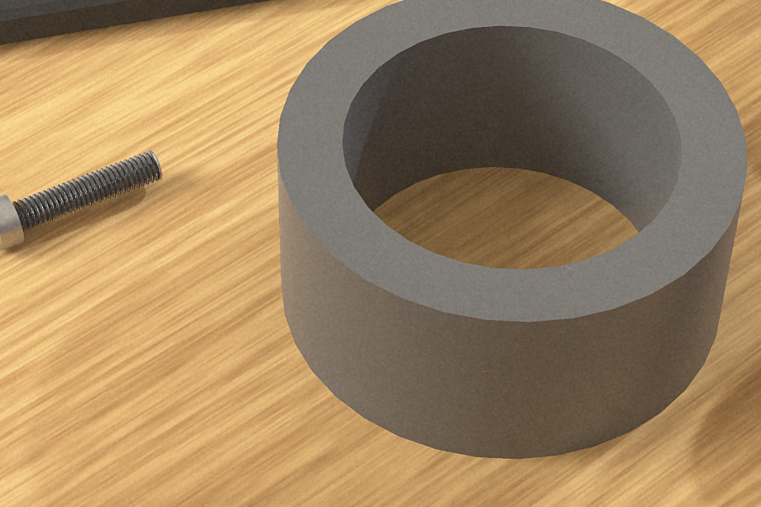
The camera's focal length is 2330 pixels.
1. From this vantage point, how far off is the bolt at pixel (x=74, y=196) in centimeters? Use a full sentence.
The depth of the bolt at pixel (x=74, y=196) is 56.2 cm.
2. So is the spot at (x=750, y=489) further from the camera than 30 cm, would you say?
yes
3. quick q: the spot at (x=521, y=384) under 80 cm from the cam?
yes
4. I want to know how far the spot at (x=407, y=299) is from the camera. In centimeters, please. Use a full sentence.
Along the camera's viewing axis, the spot at (x=407, y=299) is 48.9 cm out.
